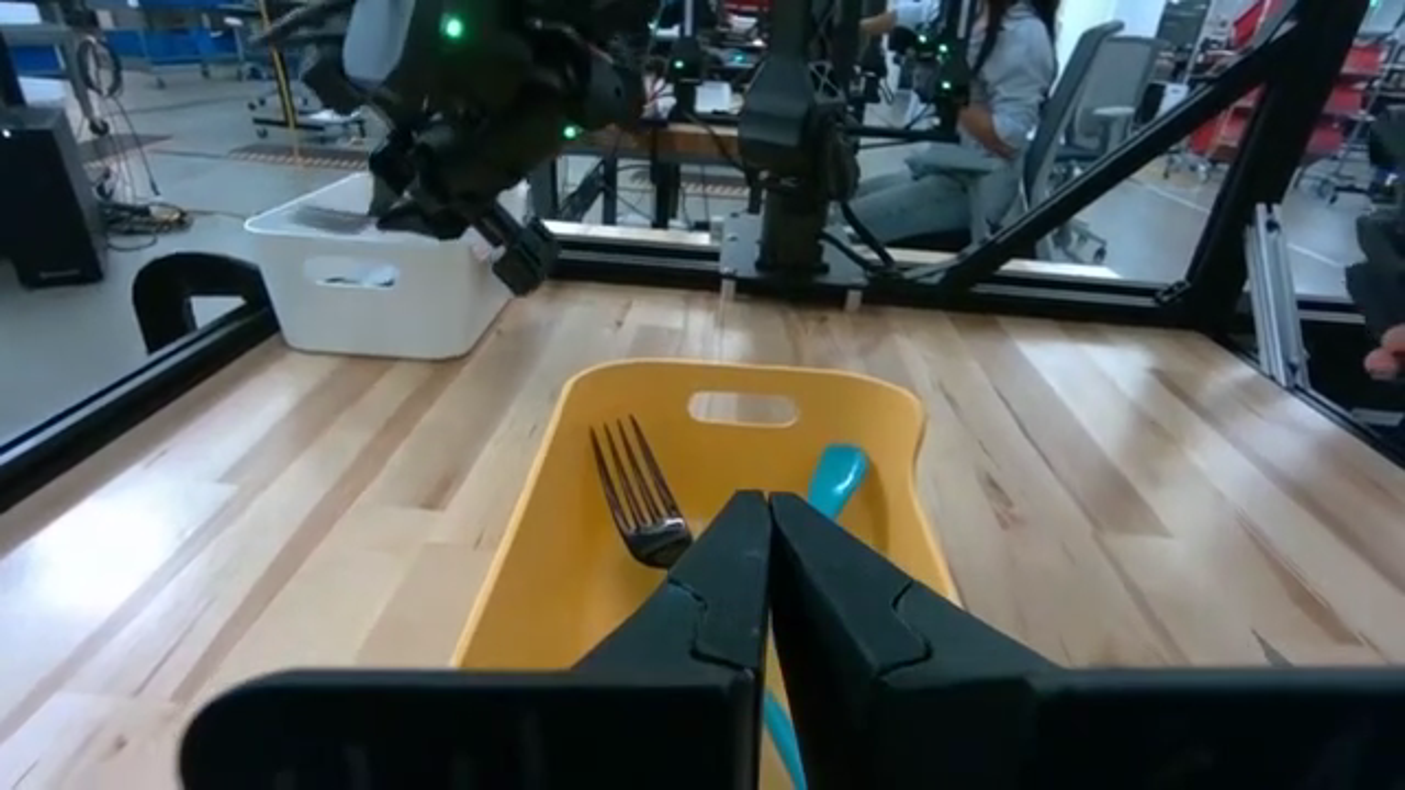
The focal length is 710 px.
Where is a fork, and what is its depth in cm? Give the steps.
Pixel: (646, 514)
Edges: (609, 507), (663, 482)
Size in pixels = sqrt((663 - 609)^2 + (507 - 482)^2) = 60 px
True size: about 2.5 cm
Distance = focal length * true size / size in pixels = 710 * 2.5 / 60 = 29.6 cm
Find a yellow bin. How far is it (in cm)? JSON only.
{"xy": [567, 582], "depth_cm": 25.5}
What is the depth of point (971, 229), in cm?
191.8
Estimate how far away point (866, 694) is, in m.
0.06
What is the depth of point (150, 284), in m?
0.48
